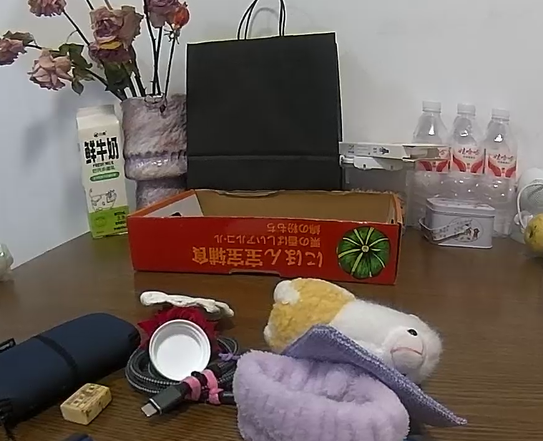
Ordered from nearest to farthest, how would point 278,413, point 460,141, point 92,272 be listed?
point 278,413 → point 92,272 → point 460,141

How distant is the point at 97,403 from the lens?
0.886 feet

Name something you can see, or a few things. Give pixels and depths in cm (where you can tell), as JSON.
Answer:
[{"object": "plush toy", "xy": [364, 332]}, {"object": "folded lilac towel", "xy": [320, 428], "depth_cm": 19.1}]

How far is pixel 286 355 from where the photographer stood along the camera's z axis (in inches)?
9.68

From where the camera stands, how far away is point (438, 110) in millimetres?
750

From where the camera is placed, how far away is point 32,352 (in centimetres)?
29.5

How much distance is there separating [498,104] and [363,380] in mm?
710

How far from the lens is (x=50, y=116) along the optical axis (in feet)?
3.087

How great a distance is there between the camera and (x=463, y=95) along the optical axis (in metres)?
0.763

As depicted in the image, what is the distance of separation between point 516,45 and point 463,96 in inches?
5.94

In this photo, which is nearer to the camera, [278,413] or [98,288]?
[278,413]

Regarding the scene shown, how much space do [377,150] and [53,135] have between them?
690 millimetres

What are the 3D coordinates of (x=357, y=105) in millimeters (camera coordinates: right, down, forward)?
(154, -211, 811)

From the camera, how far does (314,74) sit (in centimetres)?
70.0

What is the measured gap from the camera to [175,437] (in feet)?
0.818

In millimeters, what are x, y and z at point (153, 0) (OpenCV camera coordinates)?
(-174, -353, 651)

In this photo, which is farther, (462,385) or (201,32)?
(201,32)

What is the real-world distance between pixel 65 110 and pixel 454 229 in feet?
2.649
